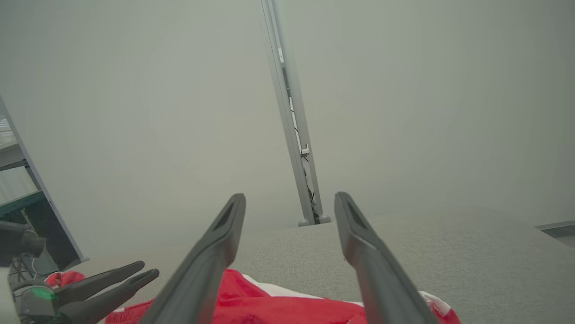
Input: Tell me the depth offset from the spot at <431, 289> to the spot at <370, 104>. I need it in millimetres. Just the number.
Output: 387
Input: What's farther from the viewpoint: the garment at <278, 306> or the spot at <162, 199>?
Output: spot at <162, 199>
Input: The spot at <399, 279> and the spot at <264, 259>: which one is nearer to the camera?
Output: spot at <399, 279>
